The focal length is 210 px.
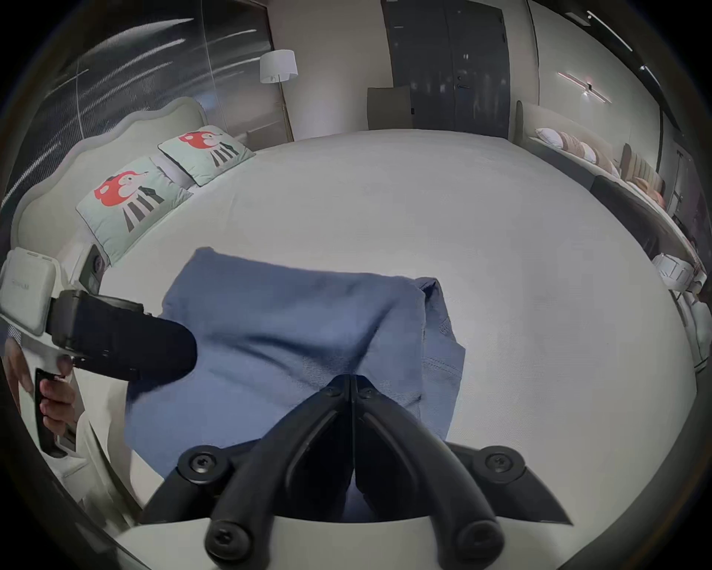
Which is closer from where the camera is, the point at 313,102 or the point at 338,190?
the point at 338,190

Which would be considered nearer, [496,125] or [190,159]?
[190,159]

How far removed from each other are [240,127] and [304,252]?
218.3 cm

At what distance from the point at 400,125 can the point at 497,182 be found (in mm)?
1533

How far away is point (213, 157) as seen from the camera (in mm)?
750

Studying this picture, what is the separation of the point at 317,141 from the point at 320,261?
99.1cm

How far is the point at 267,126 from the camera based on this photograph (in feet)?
5.849

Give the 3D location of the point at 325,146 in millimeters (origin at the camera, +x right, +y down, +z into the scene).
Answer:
(-123, -570, 732)

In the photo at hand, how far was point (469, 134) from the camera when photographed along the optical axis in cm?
83.5

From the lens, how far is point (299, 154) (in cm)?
67.1

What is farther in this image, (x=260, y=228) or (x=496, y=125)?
(x=496, y=125)

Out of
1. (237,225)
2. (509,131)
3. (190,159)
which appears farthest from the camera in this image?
(509,131)

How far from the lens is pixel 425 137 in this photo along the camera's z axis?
2.327 ft

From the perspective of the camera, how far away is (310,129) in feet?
7.058

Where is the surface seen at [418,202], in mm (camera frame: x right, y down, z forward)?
(87, -116, 271)

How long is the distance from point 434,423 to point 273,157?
0.995 metres

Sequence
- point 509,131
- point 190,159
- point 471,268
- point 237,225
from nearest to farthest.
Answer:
point 471,268 → point 237,225 → point 190,159 → point 509,131

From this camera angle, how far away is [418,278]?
174 millimetres

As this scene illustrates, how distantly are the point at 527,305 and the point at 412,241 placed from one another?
0.129 meters

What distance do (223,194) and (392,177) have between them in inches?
18.42

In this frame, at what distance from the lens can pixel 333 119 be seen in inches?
80.45

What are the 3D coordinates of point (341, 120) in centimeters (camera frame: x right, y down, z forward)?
(-17.4, -201.7, 204.4)

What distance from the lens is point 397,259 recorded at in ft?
0.639
